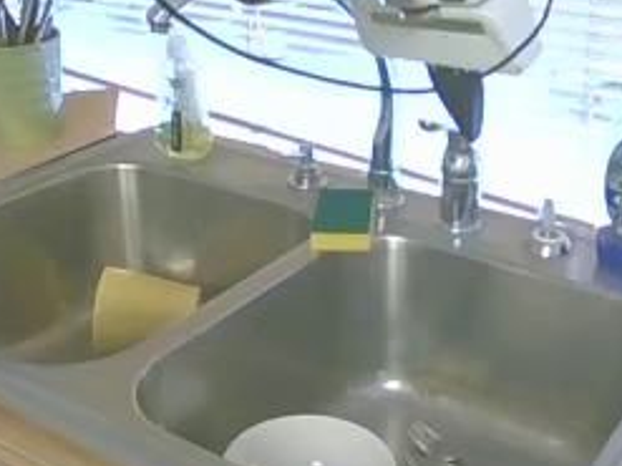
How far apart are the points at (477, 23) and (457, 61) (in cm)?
5.5
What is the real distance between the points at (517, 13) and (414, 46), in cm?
12.6
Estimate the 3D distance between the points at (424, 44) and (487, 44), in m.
0.08
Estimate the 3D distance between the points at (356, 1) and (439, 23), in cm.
10.1
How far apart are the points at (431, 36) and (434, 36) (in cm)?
0.3
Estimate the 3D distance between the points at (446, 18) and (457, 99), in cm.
9.8
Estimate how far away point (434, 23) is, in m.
0.89
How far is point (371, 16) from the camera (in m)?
0.95
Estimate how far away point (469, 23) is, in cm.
85.4
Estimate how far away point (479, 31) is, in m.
0.85
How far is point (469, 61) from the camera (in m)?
0.88
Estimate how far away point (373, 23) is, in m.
0.95
